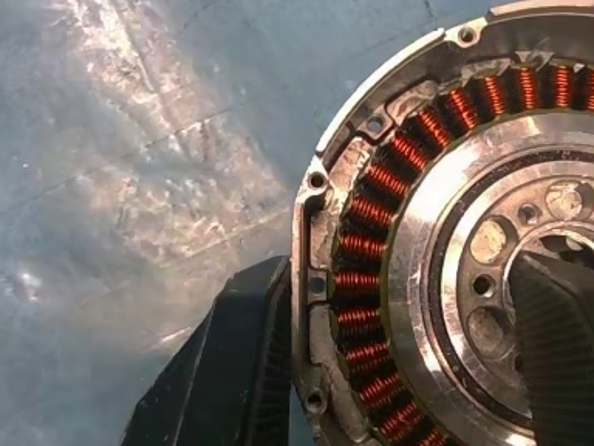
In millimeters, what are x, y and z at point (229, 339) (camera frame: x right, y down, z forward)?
(-8, 14, 74)

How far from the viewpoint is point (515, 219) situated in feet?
0.326

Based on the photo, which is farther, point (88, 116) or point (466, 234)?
point (88, 116)

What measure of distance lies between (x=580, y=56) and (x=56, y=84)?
102 mm

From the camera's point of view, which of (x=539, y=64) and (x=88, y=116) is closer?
(x=539, y=64)

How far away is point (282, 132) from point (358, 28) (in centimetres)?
3.0

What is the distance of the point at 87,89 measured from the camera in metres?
0.127

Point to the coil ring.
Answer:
[463,127]

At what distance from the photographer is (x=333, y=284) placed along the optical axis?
3.90 inches

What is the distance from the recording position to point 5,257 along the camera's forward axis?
4.75 inches

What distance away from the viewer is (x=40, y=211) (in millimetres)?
123

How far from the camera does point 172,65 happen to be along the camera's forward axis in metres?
0.130

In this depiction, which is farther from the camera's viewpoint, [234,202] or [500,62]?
[234,202]

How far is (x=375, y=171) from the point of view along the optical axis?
0.332 feet

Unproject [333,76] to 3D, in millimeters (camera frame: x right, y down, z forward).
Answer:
(8, -32, 134)

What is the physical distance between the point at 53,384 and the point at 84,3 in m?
0.077

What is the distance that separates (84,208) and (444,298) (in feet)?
0.237

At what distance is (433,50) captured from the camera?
99 mm
